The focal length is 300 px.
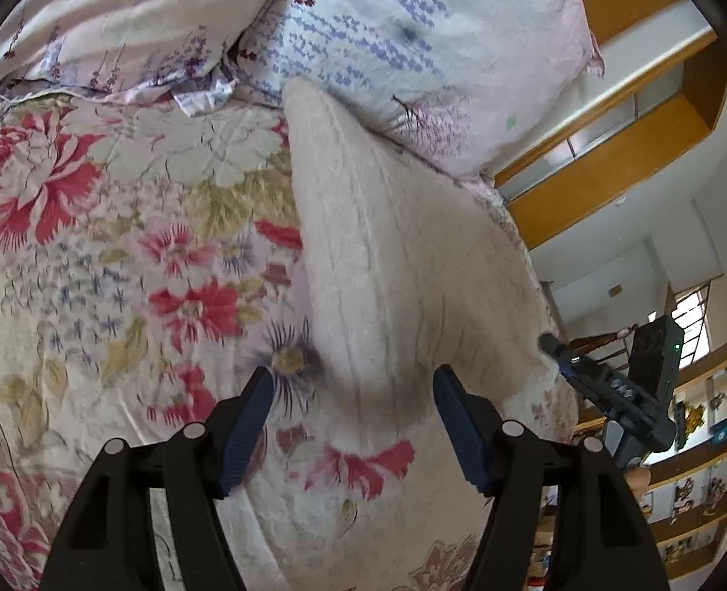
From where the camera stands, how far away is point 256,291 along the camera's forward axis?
14.5 centimetres

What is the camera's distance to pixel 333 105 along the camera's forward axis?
7.43 inches

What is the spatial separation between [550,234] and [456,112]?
1.458m

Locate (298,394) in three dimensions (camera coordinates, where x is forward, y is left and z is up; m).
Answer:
(0.134, 0.031, -0.047)

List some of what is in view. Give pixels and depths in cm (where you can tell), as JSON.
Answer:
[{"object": "floral bedspread", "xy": [114, 271], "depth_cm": 9.7}, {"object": "cream cable-knit sweater", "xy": [394, 253]}]

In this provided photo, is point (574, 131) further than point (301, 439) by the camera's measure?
Yes

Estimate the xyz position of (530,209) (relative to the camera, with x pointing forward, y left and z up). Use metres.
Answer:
(1.444, -0.949, 0.484)

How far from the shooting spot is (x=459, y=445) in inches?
3.26

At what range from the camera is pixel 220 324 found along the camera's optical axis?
12.5 cm

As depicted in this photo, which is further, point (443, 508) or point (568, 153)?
point (568, 153)

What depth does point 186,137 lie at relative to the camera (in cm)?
14.7

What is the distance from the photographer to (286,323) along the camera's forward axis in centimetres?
14.7

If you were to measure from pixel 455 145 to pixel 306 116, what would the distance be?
23.3 cm

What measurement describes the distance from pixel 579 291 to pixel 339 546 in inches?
177.07

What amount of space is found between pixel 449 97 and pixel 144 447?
1.220ft

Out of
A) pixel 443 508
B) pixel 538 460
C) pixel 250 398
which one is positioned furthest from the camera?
pixel 443 508

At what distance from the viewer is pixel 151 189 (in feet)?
0.399

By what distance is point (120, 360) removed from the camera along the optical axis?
0.087m
